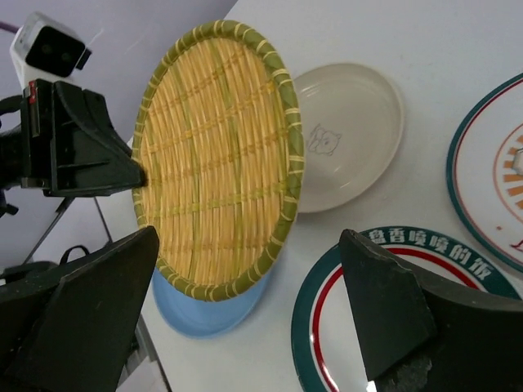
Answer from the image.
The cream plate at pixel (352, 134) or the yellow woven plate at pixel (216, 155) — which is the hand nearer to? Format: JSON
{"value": "yellow woven plate"}
